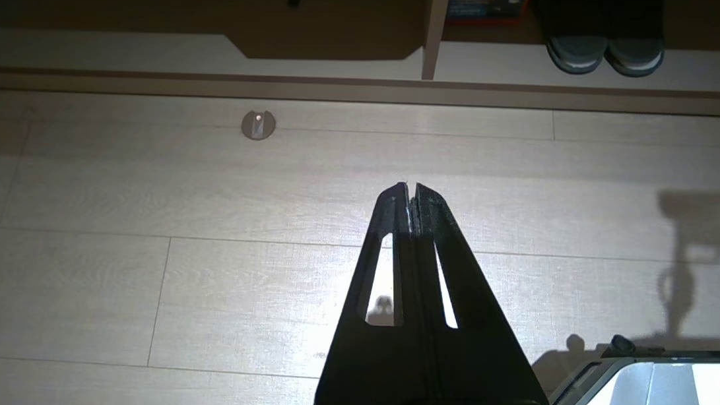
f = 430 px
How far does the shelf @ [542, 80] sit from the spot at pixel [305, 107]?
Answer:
383 mm
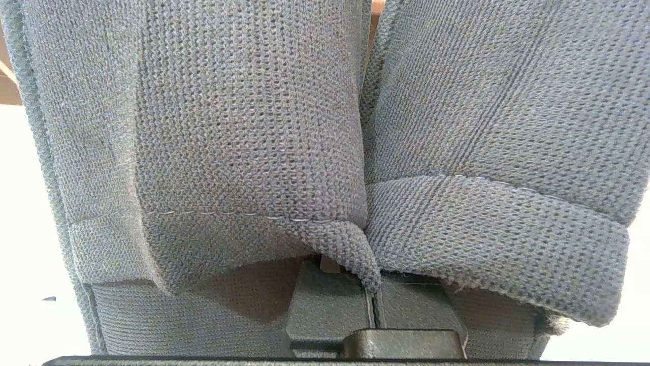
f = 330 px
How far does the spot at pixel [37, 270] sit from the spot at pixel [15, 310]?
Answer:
75 mm
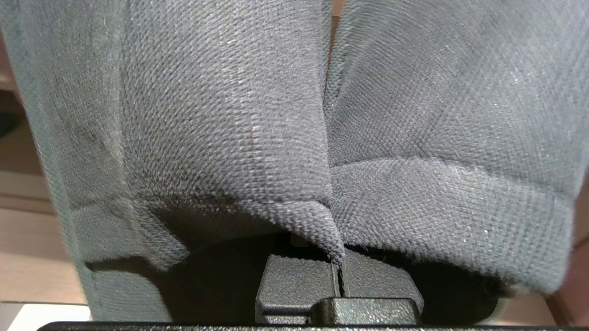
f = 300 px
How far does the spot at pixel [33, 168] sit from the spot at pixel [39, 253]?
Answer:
260 mm
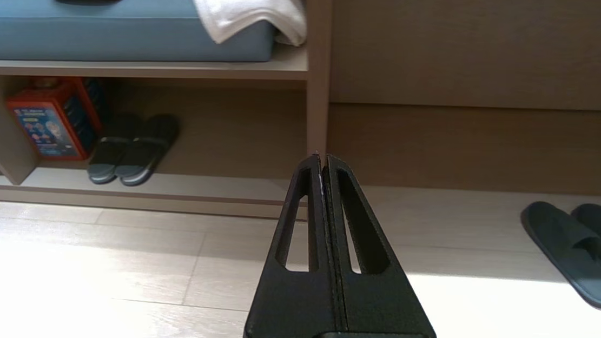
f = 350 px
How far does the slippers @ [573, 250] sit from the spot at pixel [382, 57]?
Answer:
735 mm
